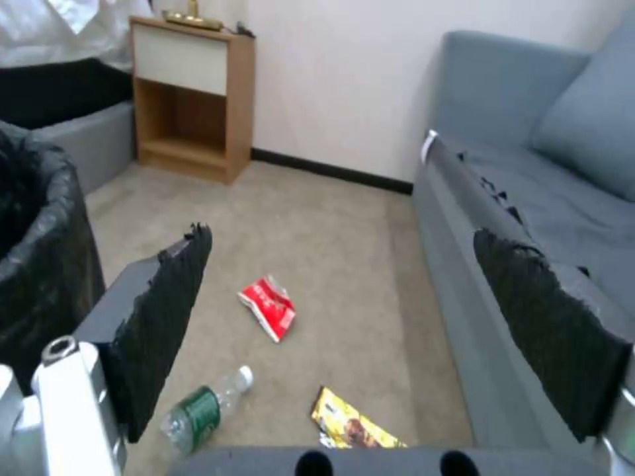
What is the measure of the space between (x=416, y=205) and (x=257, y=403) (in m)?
0.973

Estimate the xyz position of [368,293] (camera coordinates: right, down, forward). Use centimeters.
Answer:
(14.5, 12.1, 94.0)

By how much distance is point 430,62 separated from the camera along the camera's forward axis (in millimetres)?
1425

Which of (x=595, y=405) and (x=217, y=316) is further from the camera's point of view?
(x=217, y=316)

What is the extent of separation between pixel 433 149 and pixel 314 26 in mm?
717

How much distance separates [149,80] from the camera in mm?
1335

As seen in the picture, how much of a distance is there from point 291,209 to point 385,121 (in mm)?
594

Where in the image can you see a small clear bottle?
(202, 410)

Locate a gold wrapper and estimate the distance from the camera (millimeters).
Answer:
(350, 426), 587 millimeters

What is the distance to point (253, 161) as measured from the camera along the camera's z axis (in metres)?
1.634

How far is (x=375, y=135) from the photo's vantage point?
155.4 cm

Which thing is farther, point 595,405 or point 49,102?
point 49,102

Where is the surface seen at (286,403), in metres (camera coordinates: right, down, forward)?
(-0.063, 0.241, 0.624)

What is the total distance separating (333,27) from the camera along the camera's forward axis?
1434mm

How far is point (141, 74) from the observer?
4.120 ft

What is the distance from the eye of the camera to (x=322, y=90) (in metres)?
1.522

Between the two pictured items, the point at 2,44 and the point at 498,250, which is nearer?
the point at 498,250

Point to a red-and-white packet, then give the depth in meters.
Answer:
(268, 317), 0.772 meters

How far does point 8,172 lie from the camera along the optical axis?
287 mm

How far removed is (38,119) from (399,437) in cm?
117.0
